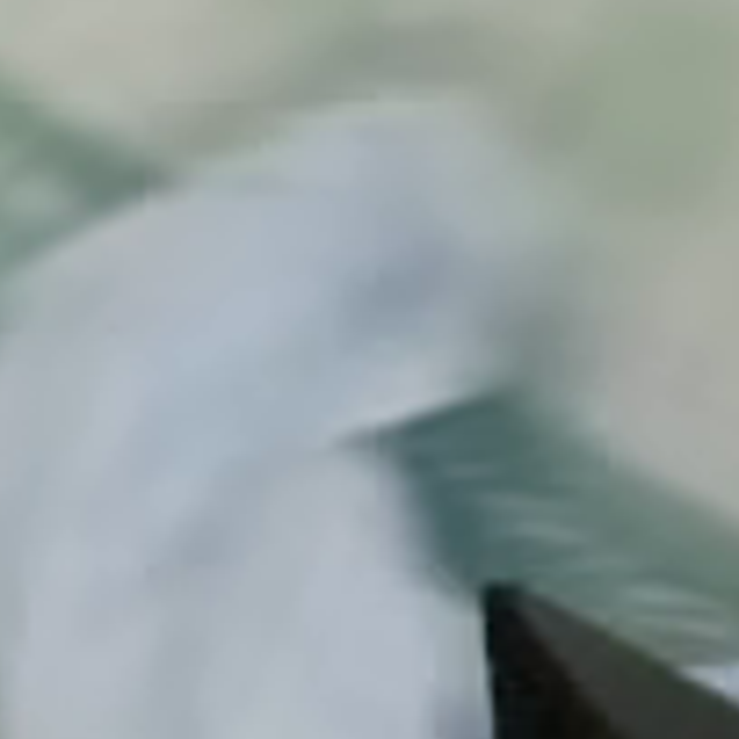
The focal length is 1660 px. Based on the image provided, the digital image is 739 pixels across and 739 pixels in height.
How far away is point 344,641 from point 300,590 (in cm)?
1.4

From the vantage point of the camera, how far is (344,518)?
360 mm

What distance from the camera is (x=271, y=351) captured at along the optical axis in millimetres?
358

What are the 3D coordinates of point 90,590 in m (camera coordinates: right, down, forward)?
(-0.064, 0.051, 0.378)

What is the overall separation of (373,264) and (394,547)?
0.196 ft

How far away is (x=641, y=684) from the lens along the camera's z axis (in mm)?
169

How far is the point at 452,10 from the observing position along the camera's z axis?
34.3cm

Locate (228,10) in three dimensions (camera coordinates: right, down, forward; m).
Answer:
(-0.031, -0.079, 0.364)

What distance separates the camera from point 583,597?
341 millimetres

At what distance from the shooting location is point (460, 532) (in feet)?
1.150

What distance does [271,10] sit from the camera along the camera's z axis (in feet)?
1.178

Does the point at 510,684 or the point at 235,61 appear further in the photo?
the point at 235,61

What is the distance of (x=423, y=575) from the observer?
0.354 m

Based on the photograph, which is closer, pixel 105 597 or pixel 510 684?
pixel 510 684

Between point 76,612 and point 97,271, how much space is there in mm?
79

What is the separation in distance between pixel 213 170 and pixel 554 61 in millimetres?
77

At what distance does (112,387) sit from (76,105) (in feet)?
0.223

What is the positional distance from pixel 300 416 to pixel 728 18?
0.119 meters

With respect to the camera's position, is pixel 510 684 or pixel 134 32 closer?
pixel 510 684

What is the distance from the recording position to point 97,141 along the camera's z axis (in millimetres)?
381

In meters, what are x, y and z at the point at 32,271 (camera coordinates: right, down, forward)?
(-0.079, -0.023, 0.384)
